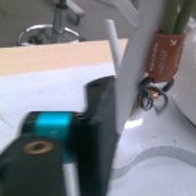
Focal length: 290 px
Operator: Please tell me the depth of the spot at [131, 150] as seen from the camera. I need it in centimetres. A rough figure will do. Digits only.
Robot: 26
Operator: Please tell me the depth of the spot at [25, 151] as seen from the camera. I need it in centimetres. A rough figure will do. Digits only.
Robot: 7
Operator: Please tell me the depth of the spot at [17, 72] as seen from the camera. I need it in centimetres. A rough figure will do. Digits only.
Robot: 34
Operator: Please tell me the depth of the spot at [77, 155] as seen from the camera. I need it in centimetres. A rough figure will do. Digits only.
Robot: 9
